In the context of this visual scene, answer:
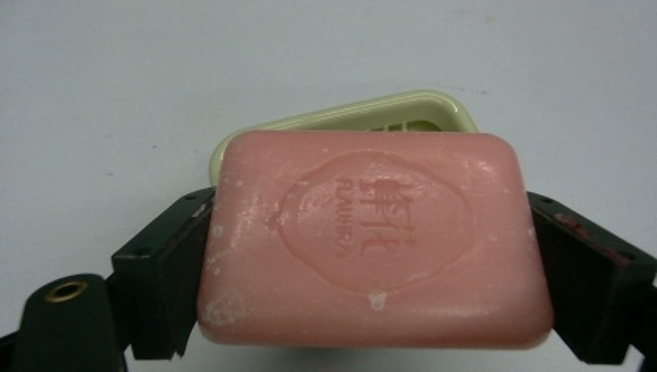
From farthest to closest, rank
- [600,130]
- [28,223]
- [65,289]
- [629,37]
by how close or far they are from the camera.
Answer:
[629,37]
[600,130]
[28,223]
[65,289]

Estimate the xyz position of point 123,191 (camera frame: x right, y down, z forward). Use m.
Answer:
(-0.106, 0.003, 0.172)

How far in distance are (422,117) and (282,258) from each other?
0.126 meters

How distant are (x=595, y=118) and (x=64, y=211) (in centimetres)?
29.7

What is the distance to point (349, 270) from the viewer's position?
0.063 meters

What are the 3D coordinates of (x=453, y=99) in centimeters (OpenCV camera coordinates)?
(6.0, -4.1, 16.1)

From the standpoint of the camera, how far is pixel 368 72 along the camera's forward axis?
212 mm

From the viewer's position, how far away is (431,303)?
6.1 centimetres

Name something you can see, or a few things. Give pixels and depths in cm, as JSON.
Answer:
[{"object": "cream slotted soap dish", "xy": [403, 120], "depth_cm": 16.7}]

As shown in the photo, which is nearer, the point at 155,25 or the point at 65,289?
the point at 65,289

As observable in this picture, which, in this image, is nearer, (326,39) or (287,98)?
(287,98)

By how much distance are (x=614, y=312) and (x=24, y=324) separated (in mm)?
97

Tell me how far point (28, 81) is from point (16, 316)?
144 millimetres

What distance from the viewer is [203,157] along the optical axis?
0.182 meters

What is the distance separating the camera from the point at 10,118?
192 millimetres

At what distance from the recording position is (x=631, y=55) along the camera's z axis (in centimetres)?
22.1

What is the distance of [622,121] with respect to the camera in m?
0.196

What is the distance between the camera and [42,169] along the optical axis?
0.178 metres
